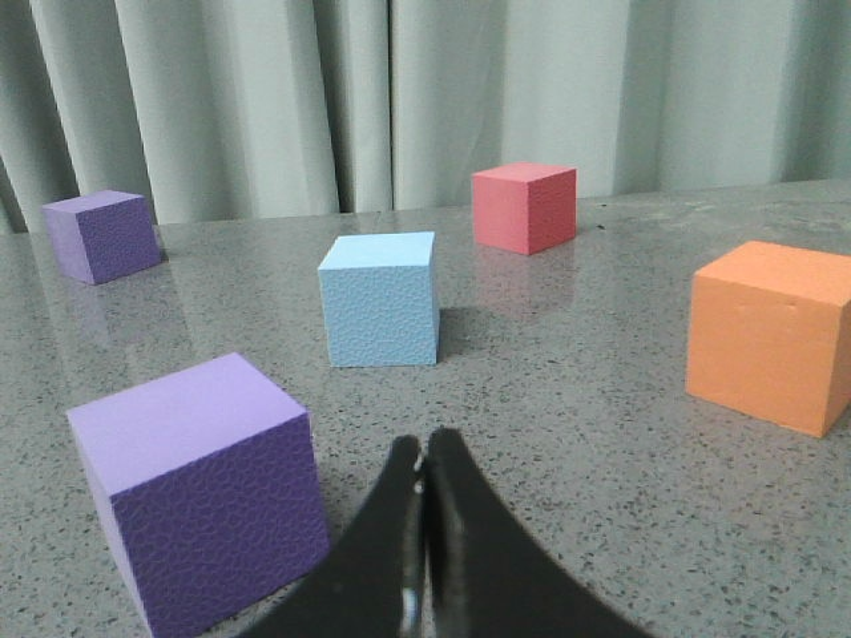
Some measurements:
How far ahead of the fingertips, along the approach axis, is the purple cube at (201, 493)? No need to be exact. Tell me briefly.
Approx. 0.07 m.
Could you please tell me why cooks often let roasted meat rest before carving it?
Resting helps the meat hold on to its juices when it is cut.
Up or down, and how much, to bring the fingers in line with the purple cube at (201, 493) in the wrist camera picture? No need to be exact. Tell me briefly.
About 0.05 m down.
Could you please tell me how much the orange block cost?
I'm sorry, but I can't tell the block's price from a photo.
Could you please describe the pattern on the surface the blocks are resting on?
It has a fine speckled pattern in grey and darker tones.
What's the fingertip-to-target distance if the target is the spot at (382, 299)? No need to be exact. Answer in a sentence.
I estimate 0.24 m.
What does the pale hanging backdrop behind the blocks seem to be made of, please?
Fabric, like a curtain
